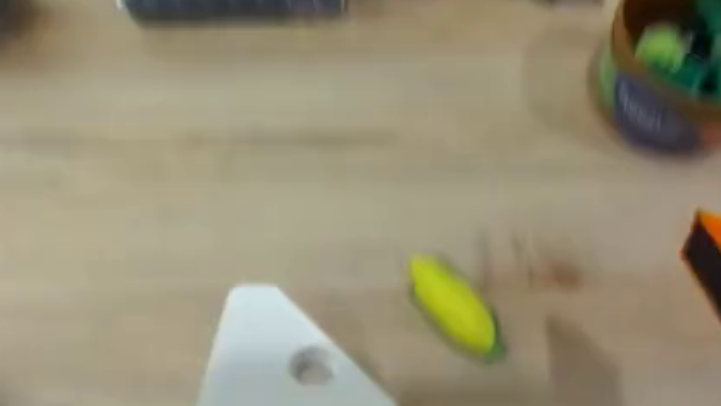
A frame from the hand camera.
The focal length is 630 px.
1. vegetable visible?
Yes.
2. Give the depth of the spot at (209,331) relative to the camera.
Close to 18in.
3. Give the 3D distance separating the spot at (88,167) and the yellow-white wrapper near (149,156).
I can't find the yellow-white wrapper in this picture.
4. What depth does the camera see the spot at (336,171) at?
Roughly 20in from the viewpoint.
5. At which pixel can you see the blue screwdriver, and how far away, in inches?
I don't see a blue screwdriver.
